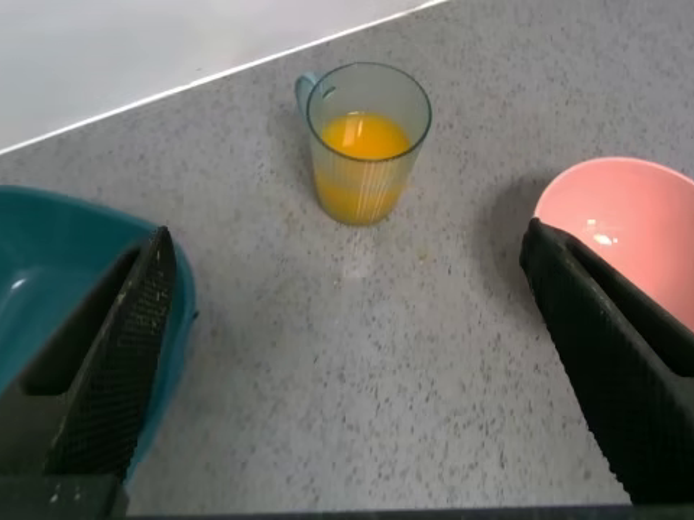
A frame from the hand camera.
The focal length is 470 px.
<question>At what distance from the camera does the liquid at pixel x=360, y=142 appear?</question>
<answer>0.354m.</answer>
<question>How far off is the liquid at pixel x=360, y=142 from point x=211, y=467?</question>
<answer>0.259m.</answer>
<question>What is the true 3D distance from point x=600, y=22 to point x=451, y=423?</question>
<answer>0.443m.</answer>
